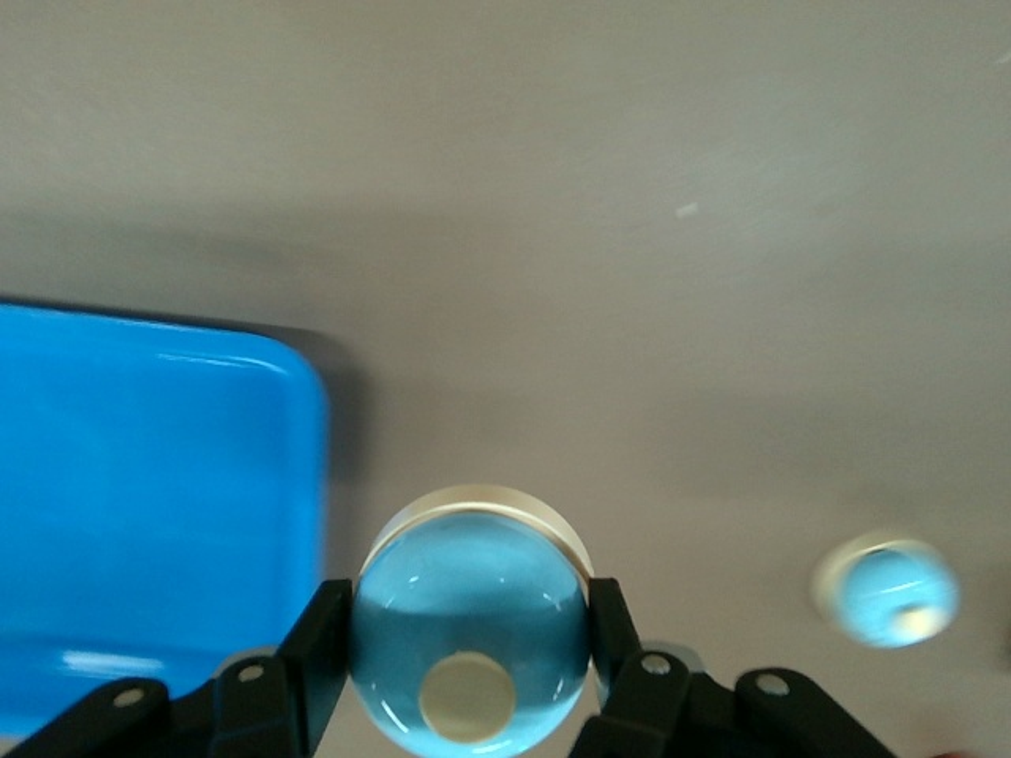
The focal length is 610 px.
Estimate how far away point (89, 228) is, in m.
0.315
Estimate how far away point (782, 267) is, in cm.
32.1
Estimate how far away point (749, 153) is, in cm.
30.5
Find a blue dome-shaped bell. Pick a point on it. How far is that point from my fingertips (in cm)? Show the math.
Where the fingertips would meet: at (469, 604), depth ~ 16.4 cm
Blue dome-shaped bell: at (469, 634), depth ~ 12.3 cm
Forward = object depth - fingertip depth = 12.3 - 16.4 = -4.1 cm
Right of the fingertips ~ 0.3 cm
Down from the fingertips ~ -0.9 cm
Distance = sqrt(forward**2 + right**2 + down**2) = sqrt((-4.1)**2 + 0.3**2 + (-0.9)**2) = 4.2 cm
